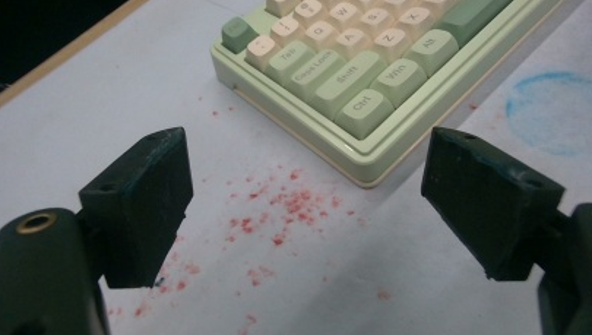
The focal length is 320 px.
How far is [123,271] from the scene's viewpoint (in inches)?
2.89

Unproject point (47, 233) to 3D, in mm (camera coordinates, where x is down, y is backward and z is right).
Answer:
(13, -62, -49)

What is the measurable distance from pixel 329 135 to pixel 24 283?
0.19m

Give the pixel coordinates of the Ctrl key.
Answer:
(361,107)

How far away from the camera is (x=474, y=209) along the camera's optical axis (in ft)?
0.28

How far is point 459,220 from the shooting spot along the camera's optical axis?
0.09m

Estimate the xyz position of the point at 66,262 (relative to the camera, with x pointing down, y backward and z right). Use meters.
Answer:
(0.017, -0.056, -0.041)

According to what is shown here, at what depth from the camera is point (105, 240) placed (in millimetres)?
71

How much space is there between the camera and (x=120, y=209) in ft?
0.22

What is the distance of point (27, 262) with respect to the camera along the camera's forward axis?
5.5cm

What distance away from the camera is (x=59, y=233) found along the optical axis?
0.06m

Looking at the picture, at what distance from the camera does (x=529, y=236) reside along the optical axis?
0.243 feet
